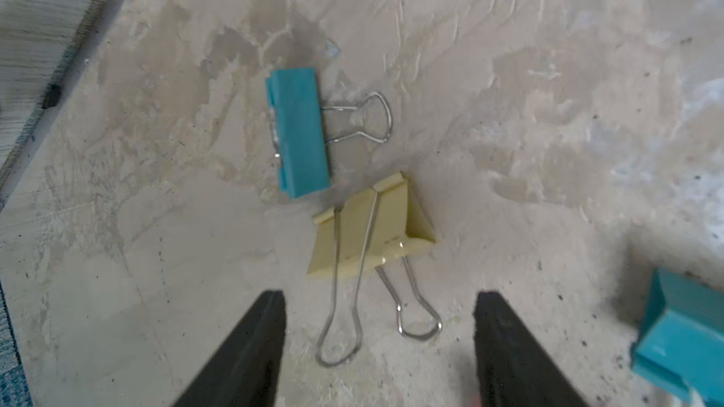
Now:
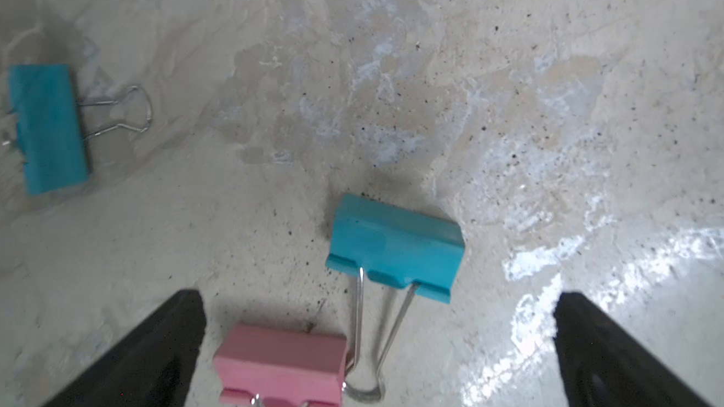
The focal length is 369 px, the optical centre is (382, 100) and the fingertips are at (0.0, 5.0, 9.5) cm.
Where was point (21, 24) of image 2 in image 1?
[274, 26]
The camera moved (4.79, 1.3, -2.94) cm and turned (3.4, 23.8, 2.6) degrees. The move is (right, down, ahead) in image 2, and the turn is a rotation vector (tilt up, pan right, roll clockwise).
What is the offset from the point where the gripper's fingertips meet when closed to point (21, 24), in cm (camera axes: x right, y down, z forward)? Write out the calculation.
Match in image 1: (274, 26)
Lens distortion: small
Without the rotation = (274, 26) rotated by (-3.4, -23.8, -2.6) degrees = (70, 43)
Shift in x = 70 - 21 = 49 px
Pixels from centre = 70 - 382 = -312 px
Depth = (focal length × move right - pixels from centre × move ahead) / shift = (369 × 4.79 - (-312) × (-2.94)) / 49 = (1767.51 - 917.28) / 49 = 850.23 / 49 = 17.4 cm
Right of the camera ≈ -17.1 cm
Down from the camera ≈ -3.4 cm
From the fingertips = (right, down, depth) - fingertips = (-17.1, -3.4, 17.4) - (0.0, 5.0, 9.5) = (-17.1, -8.4, 7.9) cm
Is that point where the fingertips would close? no
